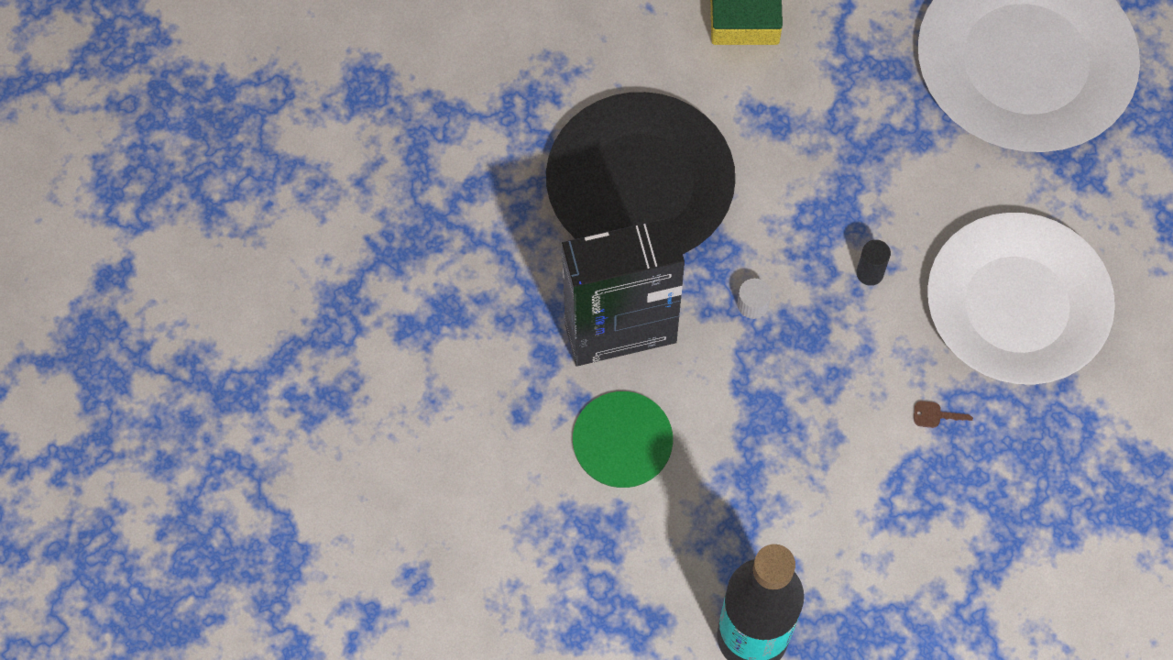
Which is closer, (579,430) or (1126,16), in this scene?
(579,430)

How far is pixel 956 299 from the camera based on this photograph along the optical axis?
5.900ft

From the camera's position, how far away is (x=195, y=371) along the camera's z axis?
70.32 inches

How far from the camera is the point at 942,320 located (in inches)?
70.12

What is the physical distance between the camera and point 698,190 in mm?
1841

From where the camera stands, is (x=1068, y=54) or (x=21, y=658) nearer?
(x=21, y=658)

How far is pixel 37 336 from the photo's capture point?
1.799 meters

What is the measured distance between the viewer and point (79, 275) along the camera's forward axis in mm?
1821

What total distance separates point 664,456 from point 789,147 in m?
0.323

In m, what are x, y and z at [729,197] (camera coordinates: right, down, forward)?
(0.129, -0.120, 1.829)

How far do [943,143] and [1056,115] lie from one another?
107 millimetres

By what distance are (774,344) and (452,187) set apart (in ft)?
1.077

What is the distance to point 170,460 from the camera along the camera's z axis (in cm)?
175.6

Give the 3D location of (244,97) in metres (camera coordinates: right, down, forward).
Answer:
(-0.319, -0.217, 1.887)

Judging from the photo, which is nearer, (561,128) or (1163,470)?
(1163,470)

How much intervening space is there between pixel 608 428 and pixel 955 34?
0.507m

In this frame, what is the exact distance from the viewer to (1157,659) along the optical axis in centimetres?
168.7
